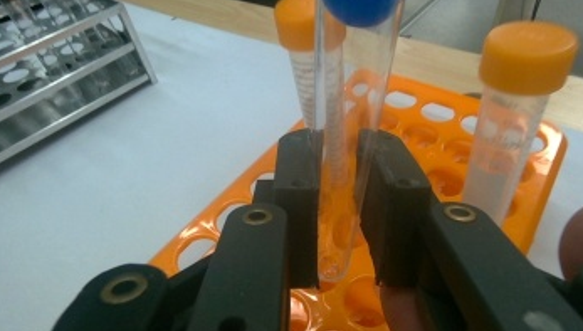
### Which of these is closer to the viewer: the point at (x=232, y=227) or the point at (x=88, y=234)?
point at (x=232, y=227)

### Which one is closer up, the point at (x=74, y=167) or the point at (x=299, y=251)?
point at (x=299, y=251)

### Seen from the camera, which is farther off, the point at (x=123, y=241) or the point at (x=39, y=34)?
point at (x=39, y=34)

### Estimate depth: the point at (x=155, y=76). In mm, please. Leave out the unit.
338

